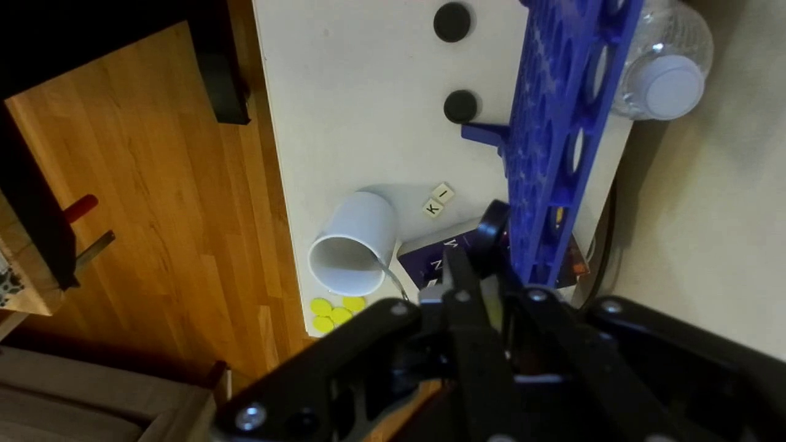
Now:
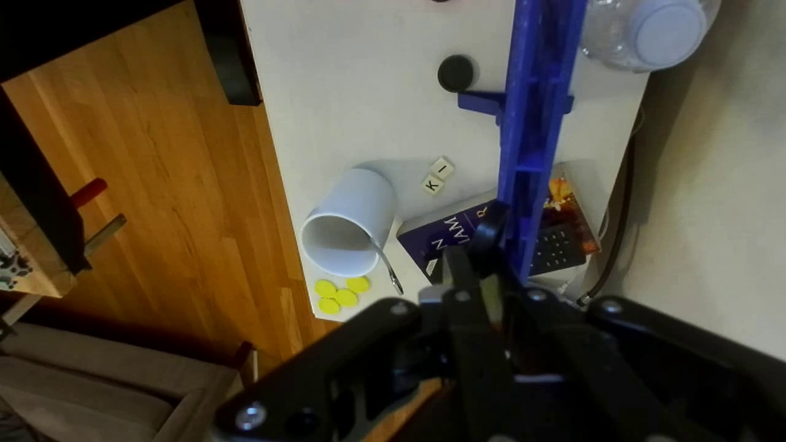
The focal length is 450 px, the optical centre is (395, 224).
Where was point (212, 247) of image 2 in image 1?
[190, 264]
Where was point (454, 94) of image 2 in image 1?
[458, 125]
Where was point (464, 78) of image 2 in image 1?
[468, 111]
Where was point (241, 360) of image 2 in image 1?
[215, 380]
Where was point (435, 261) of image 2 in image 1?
[434, 280]
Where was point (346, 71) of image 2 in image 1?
[355, 100]
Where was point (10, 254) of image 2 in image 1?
[3, 271]
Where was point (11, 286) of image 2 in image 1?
[2, 304]
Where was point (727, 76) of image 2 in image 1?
[704, 118]
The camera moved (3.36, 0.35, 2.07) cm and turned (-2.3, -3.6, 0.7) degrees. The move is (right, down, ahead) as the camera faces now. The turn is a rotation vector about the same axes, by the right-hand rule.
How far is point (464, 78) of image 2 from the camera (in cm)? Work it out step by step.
Match in image 1: (468, 111)
Lens distortion: small
Corrected for the turn = (468, 111) rotated by (2.3, 3.6, -0.7) degrees = (497, 89)
Parallax in x = 497 − 464 = 33 px
Pixels from centre = 497 − 395 = 102 px
Depth = (focal length × move right − pixels from centre × move ahead) / parallax = (450 × 3.36 − 102 × 2.07) / 33 = (1512 − 211.14) / 33 = 1300.86 / 33 = 39.4 cm
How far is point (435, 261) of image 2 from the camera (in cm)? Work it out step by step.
Match in image 1: (434, 280)
Lens distortion: small
Corrected for the turn = (434, 280) rotated by (2.3, 3.6, -0.7) degrees = (463, 261)
Parallax in x = 463 − 435 = 28 px
Pixels from centre = 463 − 395 = 68 px
Depth = (focal length × move right − pixels from centre × move ahead) / parallax = (450 × 3.36 − 68 × 2.07) / 28 = (1512 − 140.76) / 28 = 1371.24 / 28 = 49.0 cm
